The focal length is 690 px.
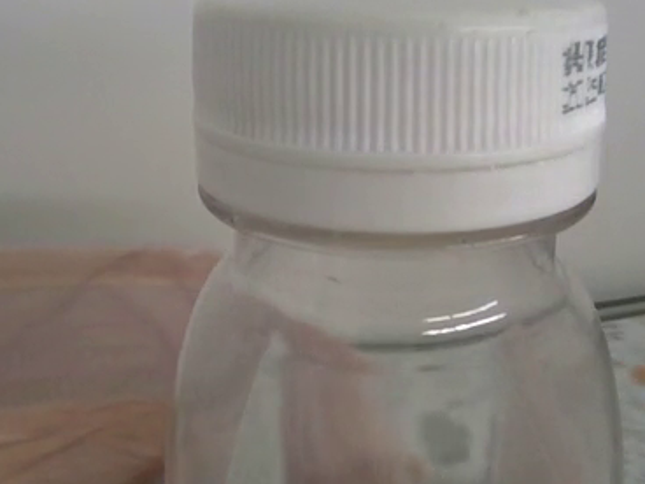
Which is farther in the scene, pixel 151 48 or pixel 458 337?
pixel 151 48

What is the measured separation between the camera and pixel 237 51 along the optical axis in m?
0.06

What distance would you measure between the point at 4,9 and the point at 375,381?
0.43 metres

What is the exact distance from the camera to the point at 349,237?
0.06 metres

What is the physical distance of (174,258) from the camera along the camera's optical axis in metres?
0.32

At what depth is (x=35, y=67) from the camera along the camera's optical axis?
1.466 ft

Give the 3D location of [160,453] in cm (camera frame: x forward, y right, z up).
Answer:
(40.4, -9.4, -12.3)

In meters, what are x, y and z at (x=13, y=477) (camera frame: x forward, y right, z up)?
(0.380, -0.167, -0.128)

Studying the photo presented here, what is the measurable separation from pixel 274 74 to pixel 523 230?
0.081 feet

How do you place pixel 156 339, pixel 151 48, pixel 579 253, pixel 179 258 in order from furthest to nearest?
pixel 579 253 → pixel 151 48 → pixel 156 339 → pixel 179 258

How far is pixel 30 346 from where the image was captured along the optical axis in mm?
335

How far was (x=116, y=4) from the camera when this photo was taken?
17.14 inches

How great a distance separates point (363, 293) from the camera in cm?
6.1

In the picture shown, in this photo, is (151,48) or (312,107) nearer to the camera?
(312,107)

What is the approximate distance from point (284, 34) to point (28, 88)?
446 mm

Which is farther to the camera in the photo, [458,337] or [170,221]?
[170,221]

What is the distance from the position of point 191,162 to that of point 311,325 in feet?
1.58

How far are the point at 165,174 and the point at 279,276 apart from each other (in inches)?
18.92

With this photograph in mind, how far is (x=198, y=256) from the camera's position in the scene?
0.32m

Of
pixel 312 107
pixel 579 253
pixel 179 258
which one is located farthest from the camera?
pixel 579 253

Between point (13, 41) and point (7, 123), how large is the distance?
5.8 centimetres

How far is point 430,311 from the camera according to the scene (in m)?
0.06

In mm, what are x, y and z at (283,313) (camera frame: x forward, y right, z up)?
(63, -4, -7)
